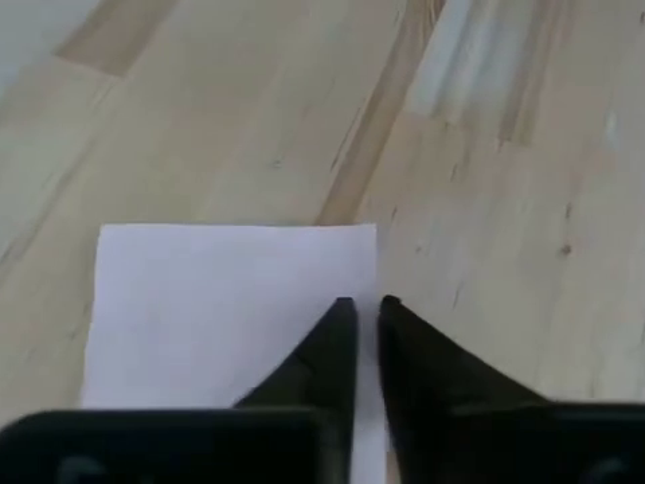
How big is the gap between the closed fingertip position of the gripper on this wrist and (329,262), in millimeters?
17

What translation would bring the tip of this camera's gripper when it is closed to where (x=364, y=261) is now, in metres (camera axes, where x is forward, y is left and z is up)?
(0.004, 0.001, 0.014)

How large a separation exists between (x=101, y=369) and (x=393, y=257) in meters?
0.079

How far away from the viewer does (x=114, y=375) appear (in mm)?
109

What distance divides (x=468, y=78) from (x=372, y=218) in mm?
54

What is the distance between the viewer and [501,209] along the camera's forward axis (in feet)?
0.375

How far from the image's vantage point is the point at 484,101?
0.413ft

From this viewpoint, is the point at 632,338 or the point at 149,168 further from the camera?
the point at 149,168

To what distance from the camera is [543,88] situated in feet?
0.413

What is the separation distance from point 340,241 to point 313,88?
2.00 inches

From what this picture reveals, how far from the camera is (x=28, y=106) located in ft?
0.463

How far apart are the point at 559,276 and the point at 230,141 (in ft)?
0.318

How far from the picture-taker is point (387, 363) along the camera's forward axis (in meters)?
0.086

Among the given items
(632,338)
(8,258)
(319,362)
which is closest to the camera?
(319,362)

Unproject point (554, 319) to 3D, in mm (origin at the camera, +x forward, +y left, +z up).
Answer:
(104, -56, -19)

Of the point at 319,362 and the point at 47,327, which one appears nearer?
the point at 319,362

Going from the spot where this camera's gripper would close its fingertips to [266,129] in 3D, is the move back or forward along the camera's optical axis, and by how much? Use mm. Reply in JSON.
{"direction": "forward", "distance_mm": 21}

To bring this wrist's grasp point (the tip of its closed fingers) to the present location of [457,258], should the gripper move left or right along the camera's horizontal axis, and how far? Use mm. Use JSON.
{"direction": "right", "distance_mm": 22}

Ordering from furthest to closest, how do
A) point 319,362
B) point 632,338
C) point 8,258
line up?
point 8,258 → point 632,338 → point 319,362

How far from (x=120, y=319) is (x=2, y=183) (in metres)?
0.061

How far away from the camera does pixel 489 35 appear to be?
13.4 cm

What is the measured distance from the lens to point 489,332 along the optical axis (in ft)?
0.342

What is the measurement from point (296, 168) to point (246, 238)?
0.025 meters

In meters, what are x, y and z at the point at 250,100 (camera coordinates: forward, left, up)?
(0.134, 0.022, 0.044)

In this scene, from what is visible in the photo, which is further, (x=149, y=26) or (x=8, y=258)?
(x=149, y=26)

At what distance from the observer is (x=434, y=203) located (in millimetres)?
117

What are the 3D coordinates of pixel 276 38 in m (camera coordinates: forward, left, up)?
(0.141, 0.015, 0.066)
